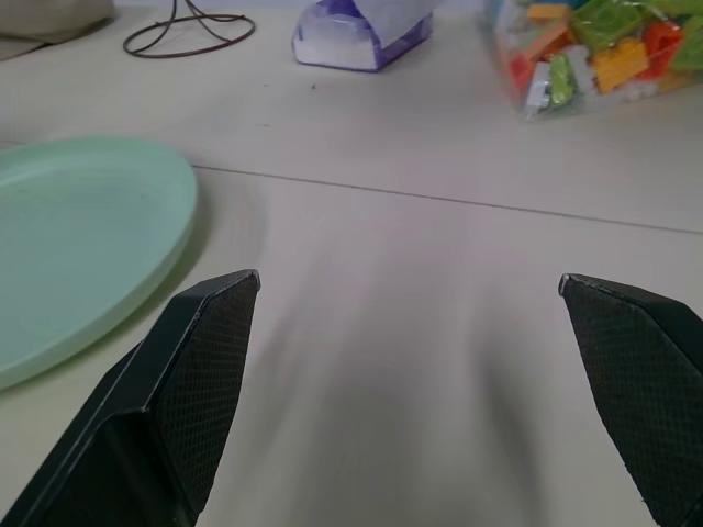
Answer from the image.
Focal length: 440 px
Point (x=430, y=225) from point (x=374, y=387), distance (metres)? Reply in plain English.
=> Around 0.104 metres, point to point.
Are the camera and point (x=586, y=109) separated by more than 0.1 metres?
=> Yes
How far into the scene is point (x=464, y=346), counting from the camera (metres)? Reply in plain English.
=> Its depth is about 0.179 metres.
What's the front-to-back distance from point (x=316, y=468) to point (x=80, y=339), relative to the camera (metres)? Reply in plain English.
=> Estimated 0.031 metres.
